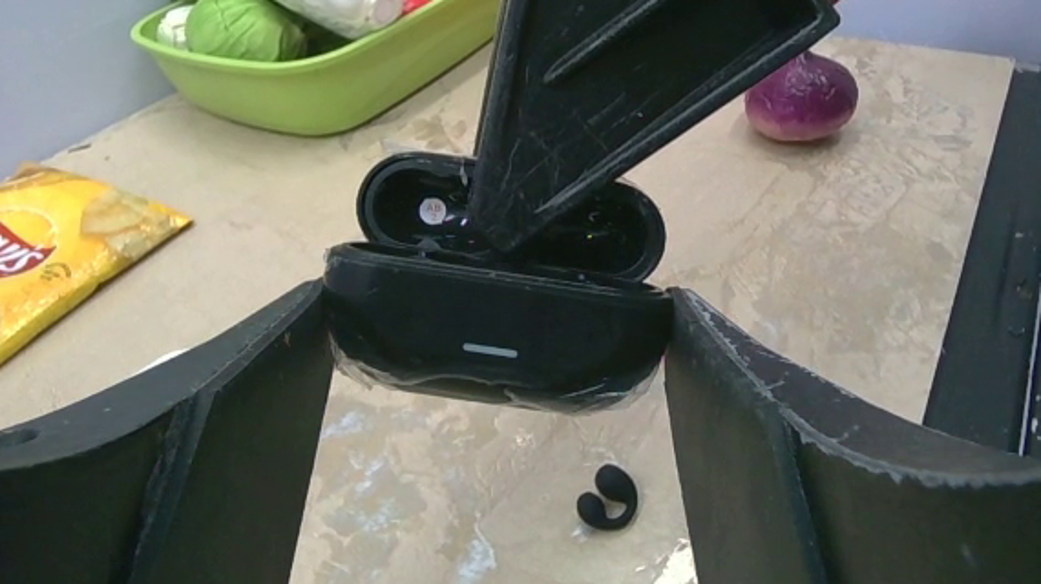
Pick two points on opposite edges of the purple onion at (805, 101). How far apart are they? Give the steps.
Physical size ≈ 7.3 cm
Endpoints: (759, 133), (850, 72)
Apparent size = √((850 - 759)² + (133 - 72)²) = 110 px
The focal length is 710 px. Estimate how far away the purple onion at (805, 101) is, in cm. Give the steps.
Distance = focal length × physical size / apparent size = 710 × 7.3 / 110 = 47.1 cm
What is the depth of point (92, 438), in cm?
7.4
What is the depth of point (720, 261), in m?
0.420
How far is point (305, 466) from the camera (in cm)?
13.0
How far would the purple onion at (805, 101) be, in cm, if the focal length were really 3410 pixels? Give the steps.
Distance = focal length × physical size / apparent size = 3410 × 7.3 / 110 = 226.3 cm
